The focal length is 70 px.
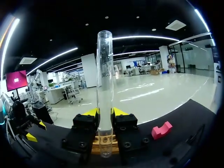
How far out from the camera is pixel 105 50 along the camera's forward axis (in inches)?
3.65

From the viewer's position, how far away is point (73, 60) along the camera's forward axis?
16.461 ft

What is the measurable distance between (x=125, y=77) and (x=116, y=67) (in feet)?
3.52

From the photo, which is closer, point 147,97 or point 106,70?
point 106,70

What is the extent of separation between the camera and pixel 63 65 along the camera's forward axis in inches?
202.62

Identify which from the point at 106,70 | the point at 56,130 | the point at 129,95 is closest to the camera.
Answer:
the point at 106,70

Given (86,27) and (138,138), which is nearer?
(138,138)

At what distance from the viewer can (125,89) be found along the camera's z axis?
3398 millimetres

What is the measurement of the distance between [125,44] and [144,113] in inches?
174.14

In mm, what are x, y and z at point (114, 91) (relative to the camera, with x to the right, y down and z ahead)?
(346, 461, 3369)

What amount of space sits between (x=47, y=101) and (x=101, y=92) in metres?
4.64

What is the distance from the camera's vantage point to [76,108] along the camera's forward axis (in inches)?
87.80

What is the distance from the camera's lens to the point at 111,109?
9.3cm

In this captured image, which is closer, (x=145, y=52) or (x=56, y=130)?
(x=56, y=130)

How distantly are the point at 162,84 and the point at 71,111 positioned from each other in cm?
406.3

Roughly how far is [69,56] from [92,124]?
5382 mm

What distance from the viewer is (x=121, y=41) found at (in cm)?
402.0

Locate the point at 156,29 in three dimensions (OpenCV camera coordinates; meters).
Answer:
(2.549, -2.693, 2.465)

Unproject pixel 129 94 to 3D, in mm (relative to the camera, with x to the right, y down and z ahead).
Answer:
(840, 502, 2777)

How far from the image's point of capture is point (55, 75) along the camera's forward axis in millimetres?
5041

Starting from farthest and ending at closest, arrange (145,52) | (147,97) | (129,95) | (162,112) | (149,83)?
1. (145,52)
2. (149,83)
3. (129,95)
4. (147,97)
5. (162,112)

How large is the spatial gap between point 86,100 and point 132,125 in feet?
10.21

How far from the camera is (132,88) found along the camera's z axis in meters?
3.31
